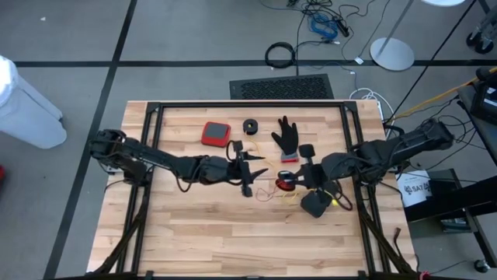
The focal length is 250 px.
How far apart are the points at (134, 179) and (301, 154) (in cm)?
59.9
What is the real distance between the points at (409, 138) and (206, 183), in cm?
58.2
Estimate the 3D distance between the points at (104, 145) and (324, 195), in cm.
63.7
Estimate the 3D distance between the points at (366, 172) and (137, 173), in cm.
75.7
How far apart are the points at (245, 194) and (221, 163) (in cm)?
15.1
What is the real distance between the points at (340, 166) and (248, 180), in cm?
29.9
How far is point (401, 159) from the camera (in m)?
0.810
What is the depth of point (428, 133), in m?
0.657
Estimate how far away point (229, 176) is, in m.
0.763
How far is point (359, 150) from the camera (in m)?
0.659
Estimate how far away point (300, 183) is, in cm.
74.9
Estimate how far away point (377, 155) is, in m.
0.637
